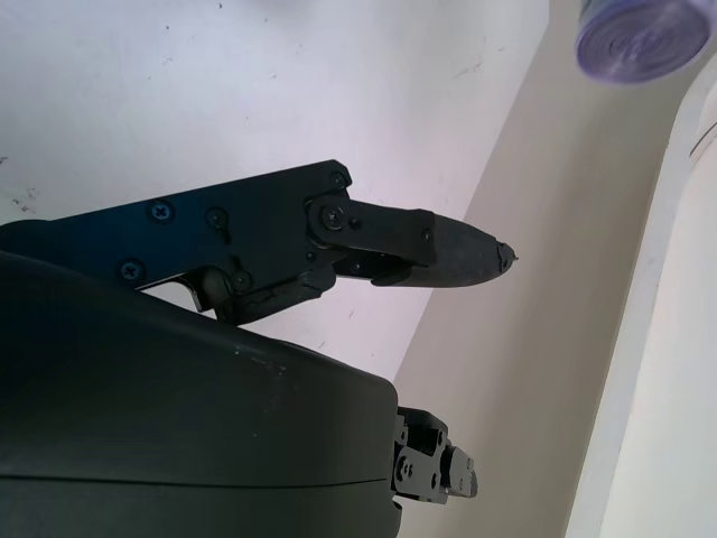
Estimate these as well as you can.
Is the point at (x=369, y=157) nearer to the point the photo was taken from than the point at (x=260, y=30)?
Options: No | Yes
Answer: No
distance from camera to the point at (x=499, y=27)?
Options: 231 mm | 139 mm | 383 mm | 636 mm
Answer: 636 mm
Is the point at (x=476, y=67) nearer the camera than the point at (x=528, y=216) is?
Options: Yes | No
Answer: Yes
Please give distance of the point at (x=369, y=157) from the point at (x=109, y=120).
Options: 255 mm | 511 mm | 128 mm
Answer: 255 mm
